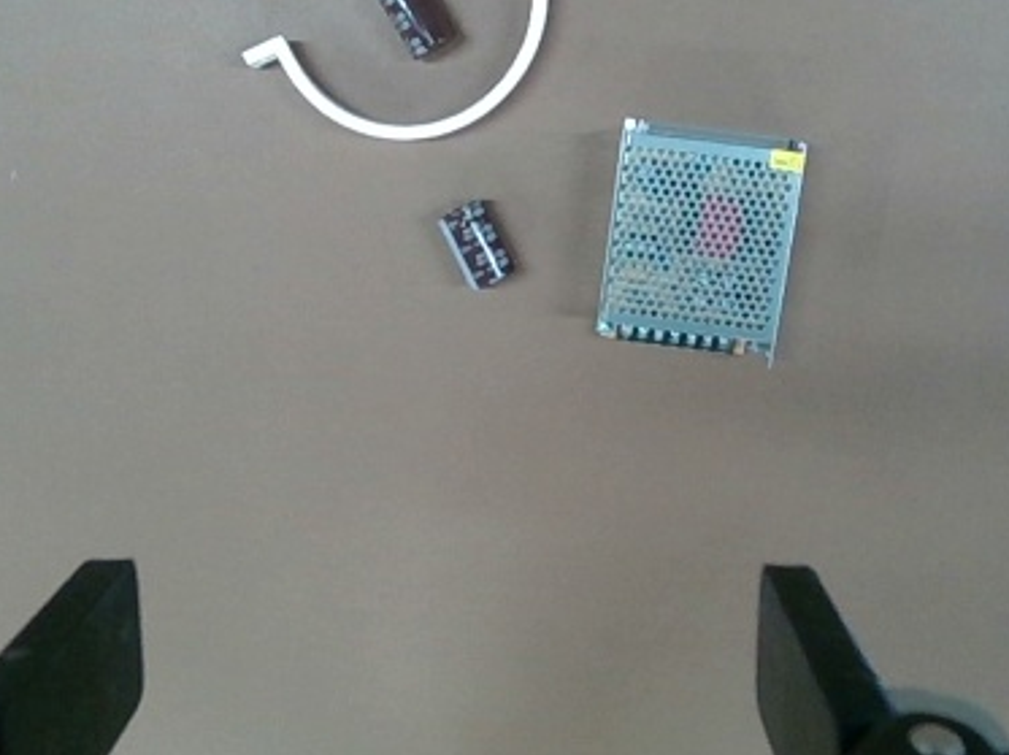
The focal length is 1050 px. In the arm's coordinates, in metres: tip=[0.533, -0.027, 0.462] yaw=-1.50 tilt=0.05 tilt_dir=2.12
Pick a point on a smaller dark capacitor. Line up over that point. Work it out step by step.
Smaller dark capacitor: pixel (477, 247)
Spot straight below the gripper: (532, 242)
Gap right in the picture ≈ -0.031 m
Gap up in the picture ≈ 0.000 m
Picture right, in the arm's axes = (cos(yaw), sin(yaw)) = (cos(-1.50), sin(-1.50)) = (0.071, -0.997)
Picture up, in the arm's axes = (-sin(yaw), cos(yaw)) = (0.997, 0.071)
Move = gap right · picture right + gap up · picture up = -0.031 · (0.071, -0.997) + 0.000 · (0.997, 0.071) = (-0.002, 0.031) m
Target = tip + move = (0.533, -0.027) + (-0.002, 0.031) = (0.531, 0.004) m
Length of the move = √((-0.002)² + 0.031²) = 0.031 m
Lined up before the move (within 0.02 m)? 0.031 ≥ 0.02, so no
